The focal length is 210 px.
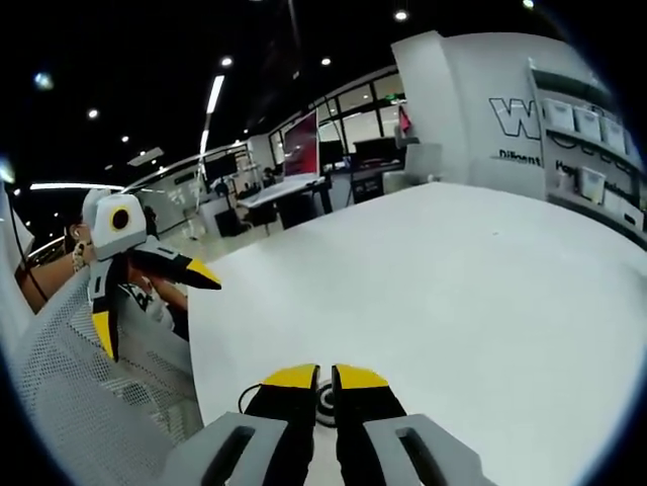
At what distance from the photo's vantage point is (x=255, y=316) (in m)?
0.28

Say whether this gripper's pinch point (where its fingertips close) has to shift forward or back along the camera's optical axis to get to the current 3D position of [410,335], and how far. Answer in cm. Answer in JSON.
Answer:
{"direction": "forward", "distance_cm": 8.2}

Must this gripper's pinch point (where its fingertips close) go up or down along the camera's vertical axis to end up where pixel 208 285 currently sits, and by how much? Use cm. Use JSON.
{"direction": "up", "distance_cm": 3.2}

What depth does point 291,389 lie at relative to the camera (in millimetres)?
81

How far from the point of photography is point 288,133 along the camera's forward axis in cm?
79.0

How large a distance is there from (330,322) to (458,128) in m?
2.45

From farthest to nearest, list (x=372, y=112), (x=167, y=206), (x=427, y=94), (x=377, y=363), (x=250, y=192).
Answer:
(x=167, y=206) → (x=372, y=112) → (x=427, y=94) → (x=250, y=192) → (x=377, y=363)

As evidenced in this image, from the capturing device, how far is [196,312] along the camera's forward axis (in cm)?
31.3

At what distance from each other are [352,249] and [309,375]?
0.34 m

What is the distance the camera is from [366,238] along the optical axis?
457mm

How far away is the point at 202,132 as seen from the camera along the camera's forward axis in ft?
11.10

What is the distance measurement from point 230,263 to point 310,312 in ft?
0.95

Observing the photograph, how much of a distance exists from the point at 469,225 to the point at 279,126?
17.733 ft

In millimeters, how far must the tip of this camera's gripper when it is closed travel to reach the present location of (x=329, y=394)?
51

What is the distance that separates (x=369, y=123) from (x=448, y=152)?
1916mm

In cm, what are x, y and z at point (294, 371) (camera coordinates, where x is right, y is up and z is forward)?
(-1.6, -5.6, 9.6)

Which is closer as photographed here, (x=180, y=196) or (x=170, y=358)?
(x=170, y=358)

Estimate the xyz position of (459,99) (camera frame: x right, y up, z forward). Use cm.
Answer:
(142.3, 168.9, 147.7)

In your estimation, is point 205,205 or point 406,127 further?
point 205,205

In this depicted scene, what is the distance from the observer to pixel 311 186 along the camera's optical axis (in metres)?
0.65

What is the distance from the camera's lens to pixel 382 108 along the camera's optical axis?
285.9 centimetres

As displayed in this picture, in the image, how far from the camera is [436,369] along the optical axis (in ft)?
0.53

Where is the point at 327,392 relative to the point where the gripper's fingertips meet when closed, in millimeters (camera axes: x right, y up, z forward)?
(-3, -46, 23)

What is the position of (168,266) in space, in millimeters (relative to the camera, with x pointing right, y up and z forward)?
(-180, -10, 197)

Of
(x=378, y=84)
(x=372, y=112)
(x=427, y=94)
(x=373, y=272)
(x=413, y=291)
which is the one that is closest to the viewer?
(x=413, y=291)

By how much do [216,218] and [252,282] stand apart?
3.36 metres

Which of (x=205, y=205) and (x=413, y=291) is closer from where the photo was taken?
(x=413, y=291)
